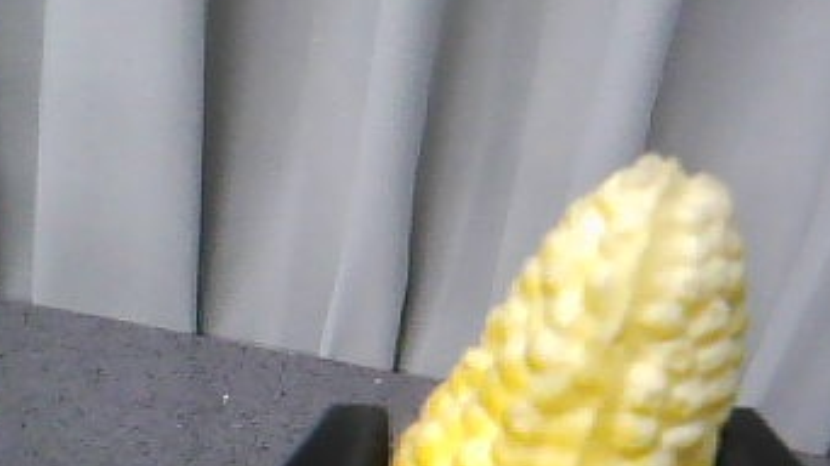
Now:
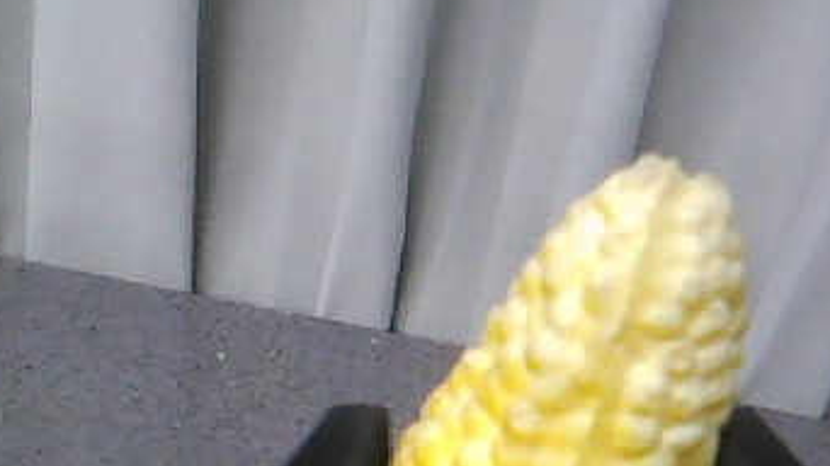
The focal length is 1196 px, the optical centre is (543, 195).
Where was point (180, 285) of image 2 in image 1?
[185, 326]
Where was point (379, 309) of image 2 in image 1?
[383, 349]
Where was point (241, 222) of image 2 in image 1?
[245, 262]
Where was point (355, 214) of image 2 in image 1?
[358, 254]
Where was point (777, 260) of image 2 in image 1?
[779, 296]
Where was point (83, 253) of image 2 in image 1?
[89, 295]
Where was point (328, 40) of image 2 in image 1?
[331, 82]
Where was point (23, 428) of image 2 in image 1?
out of view
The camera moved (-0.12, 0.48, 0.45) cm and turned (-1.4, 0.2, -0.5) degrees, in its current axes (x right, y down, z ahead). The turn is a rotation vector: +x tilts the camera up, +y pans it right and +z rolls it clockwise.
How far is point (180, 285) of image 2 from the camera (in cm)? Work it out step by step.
Match in image 1: (185, 326)
Lens distortion: small
Without the rotation = (185, 326) rotated by (1.4, -0.2, 0.5) degrees = (180, 293)
Shift in y = 293 − 285 = 8 px, too small to triangulate
Depth by eye ≈ 71.2 cm
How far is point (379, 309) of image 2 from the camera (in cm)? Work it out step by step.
Match in image 1: (383, 349)
Lens distortion: small
Without the rotation = (383, 349) rotated by (1.4, -0.2, 0.5) degrees = (378, 318)
Shift in y = 318 − 309 = 9 px, too small to triangulate
Depth by eye ≈ 72.0 cm
